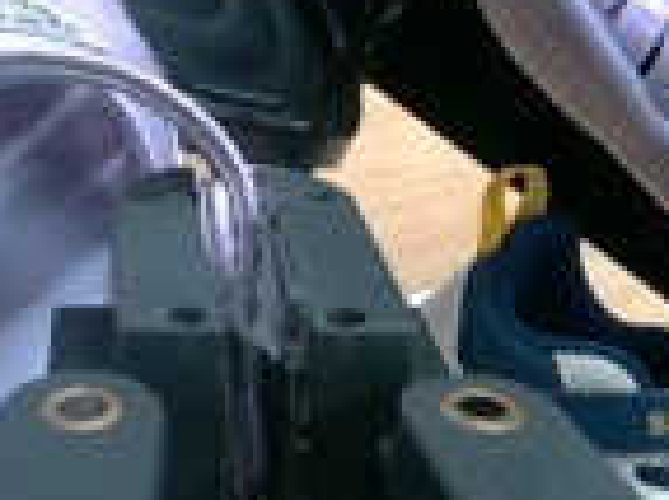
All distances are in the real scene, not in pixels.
The spot at (596,418) lies at a distance from the spot at (643,376) of about 2.2 cm.
Looking through the camera, the spot at (470,492) is about 7.1 cm away.
Along the camera's viewing axis, the spot at (49,58) is 12.6 cm out.
